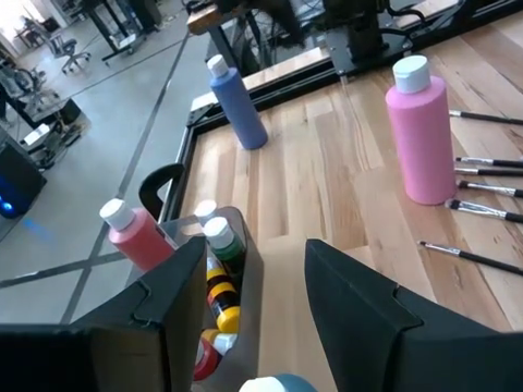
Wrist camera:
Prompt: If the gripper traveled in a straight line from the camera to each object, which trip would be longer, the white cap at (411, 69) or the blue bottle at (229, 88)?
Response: the blue bottle

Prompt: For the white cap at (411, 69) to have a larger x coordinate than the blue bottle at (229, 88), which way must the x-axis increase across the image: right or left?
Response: right

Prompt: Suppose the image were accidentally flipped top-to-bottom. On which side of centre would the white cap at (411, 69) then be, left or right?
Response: right

